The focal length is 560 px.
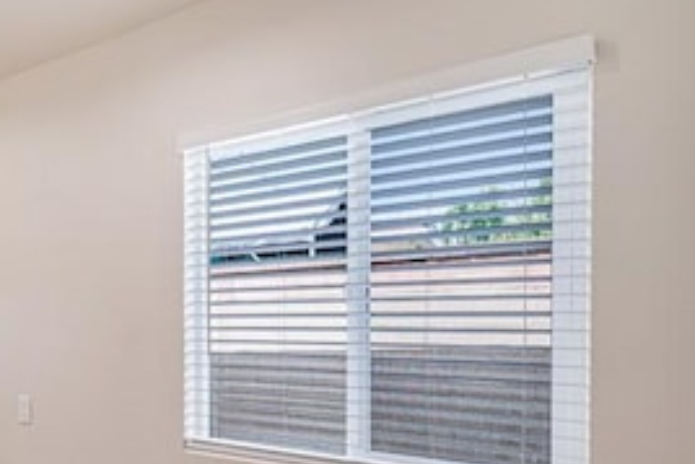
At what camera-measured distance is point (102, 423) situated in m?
1.95

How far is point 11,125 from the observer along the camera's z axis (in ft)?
7.69

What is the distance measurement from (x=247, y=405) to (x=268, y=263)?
0.50 metres

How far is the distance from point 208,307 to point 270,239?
0.34m

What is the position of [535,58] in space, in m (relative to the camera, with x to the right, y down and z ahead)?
(0.42, -0.41, 1.65)

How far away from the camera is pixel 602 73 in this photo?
63.7 inches

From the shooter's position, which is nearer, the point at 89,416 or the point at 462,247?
the point at 462,247

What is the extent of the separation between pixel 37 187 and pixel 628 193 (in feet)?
6.87

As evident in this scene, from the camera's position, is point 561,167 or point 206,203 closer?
point 561,167

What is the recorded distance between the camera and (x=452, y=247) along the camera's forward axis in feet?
5.51

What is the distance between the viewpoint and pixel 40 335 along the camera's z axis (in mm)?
2112

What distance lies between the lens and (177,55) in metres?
2.07

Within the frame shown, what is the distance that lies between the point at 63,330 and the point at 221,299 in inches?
29.9

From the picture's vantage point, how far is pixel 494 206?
1.66 meters

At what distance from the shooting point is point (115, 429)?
1.93m

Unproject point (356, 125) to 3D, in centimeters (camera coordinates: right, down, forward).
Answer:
(-1, -30, 184)

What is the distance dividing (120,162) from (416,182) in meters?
1.12

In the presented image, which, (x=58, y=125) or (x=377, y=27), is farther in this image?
(x=58, y=125)

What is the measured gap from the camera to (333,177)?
6.07 ft

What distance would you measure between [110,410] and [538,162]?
1651mm

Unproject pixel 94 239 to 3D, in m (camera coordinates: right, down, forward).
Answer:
(-1.03, 0.03, 2.07)
